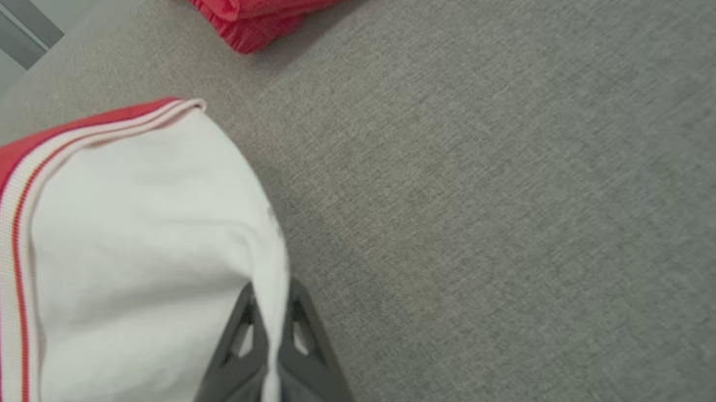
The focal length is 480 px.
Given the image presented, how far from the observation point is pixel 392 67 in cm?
19.3

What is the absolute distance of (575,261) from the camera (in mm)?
144

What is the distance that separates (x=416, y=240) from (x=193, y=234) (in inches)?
2.87

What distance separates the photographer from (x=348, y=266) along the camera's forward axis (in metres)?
0.160

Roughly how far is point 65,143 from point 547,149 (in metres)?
0.142

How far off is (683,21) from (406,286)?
0.370 feet

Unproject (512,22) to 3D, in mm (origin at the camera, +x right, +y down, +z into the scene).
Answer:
(51, -60, 186)

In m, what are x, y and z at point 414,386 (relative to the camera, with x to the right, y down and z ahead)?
(0.016, 0.053, 0.139)

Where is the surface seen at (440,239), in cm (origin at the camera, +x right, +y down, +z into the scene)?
(2.4, 1.2, 15.6)

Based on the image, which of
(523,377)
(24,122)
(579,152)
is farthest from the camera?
(24,122)

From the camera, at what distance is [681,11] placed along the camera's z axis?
169mm

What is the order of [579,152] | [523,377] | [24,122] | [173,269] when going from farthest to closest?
[24,122] > [579,152] > [523,377] > [173,269]

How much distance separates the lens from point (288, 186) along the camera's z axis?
0.181 metres

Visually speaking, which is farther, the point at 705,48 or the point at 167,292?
the point at 705,48

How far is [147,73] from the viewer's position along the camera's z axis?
10.00 inches

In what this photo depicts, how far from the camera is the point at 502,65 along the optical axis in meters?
0.179

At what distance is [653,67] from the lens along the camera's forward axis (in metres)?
0.163

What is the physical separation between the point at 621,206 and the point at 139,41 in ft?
0.842

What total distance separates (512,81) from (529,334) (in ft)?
0.270

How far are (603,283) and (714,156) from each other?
0.145ft

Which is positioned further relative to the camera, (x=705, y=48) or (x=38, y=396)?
(x=705, y=48)

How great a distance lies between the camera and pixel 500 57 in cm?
18.0

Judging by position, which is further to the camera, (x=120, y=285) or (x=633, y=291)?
(x=633, y=291)
